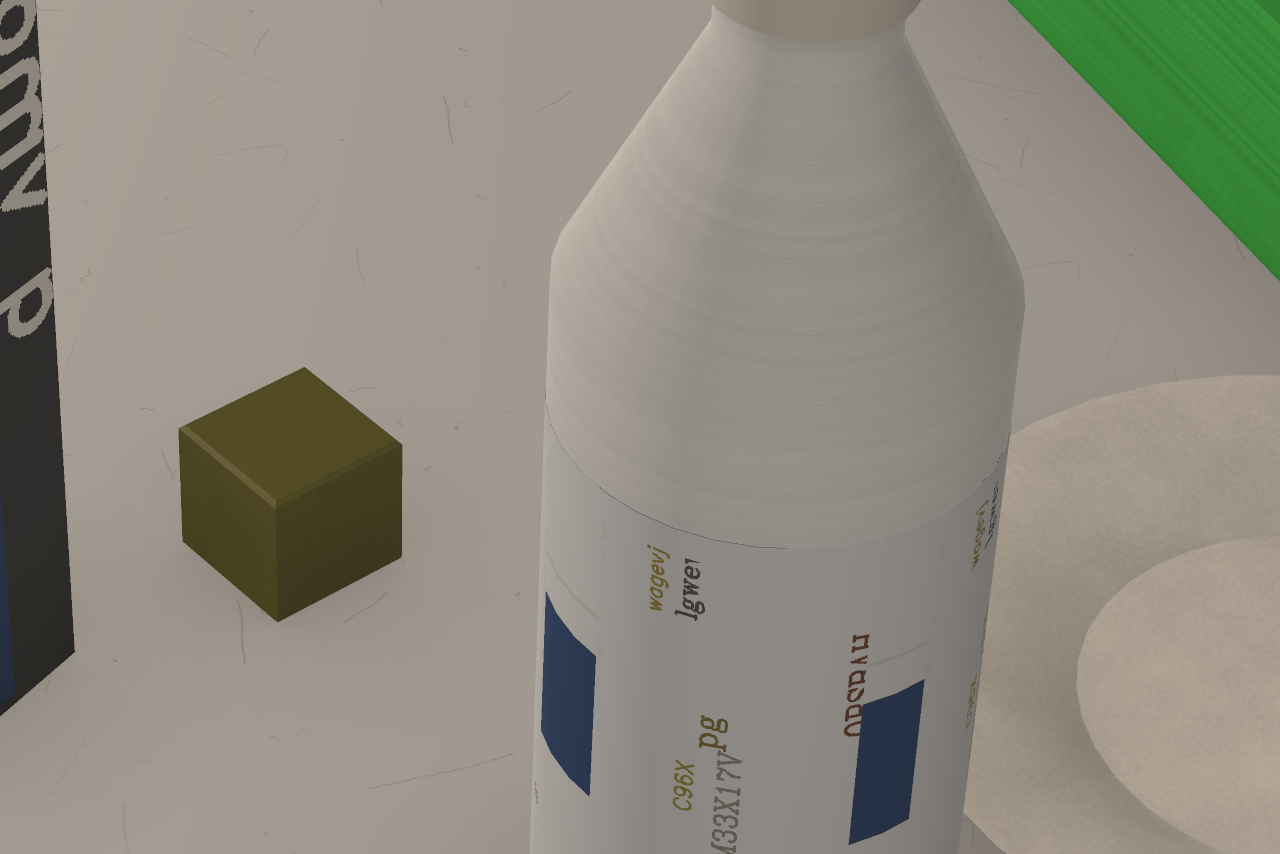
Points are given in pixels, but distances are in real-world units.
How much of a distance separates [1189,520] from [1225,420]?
0.080ft

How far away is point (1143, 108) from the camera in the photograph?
87.1 centimetres

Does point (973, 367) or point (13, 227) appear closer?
point (973, 367)

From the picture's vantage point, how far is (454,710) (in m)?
0.73

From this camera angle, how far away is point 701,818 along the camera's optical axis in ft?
2.01

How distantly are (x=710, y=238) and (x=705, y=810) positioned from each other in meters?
0.10

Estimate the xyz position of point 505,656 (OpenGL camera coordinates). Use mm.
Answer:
(-24, -41, -744)

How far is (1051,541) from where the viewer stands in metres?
0.76

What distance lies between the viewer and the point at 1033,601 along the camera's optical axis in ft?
2.45

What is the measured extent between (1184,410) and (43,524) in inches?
8.48

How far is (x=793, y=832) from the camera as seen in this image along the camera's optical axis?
24.15 inches

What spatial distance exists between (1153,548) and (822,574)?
0.20 metres

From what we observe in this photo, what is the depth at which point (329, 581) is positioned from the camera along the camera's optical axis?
75.1cm

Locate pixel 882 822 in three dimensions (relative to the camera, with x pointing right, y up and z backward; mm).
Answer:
(36, -58, -619)

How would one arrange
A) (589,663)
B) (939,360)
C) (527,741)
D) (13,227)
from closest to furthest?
(939,360), (589,663), (13,227), (527,741)

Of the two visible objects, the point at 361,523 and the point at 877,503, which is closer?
the point at 877,503

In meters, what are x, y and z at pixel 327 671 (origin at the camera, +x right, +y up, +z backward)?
(-0.055, -0.043, -0.739)

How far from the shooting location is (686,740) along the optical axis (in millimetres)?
604

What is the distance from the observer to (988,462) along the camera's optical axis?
0.59m

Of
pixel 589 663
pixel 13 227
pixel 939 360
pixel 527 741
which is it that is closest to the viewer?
pixel 939 360

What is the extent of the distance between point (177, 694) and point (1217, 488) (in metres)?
0.19

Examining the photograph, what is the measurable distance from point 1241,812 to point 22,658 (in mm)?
210
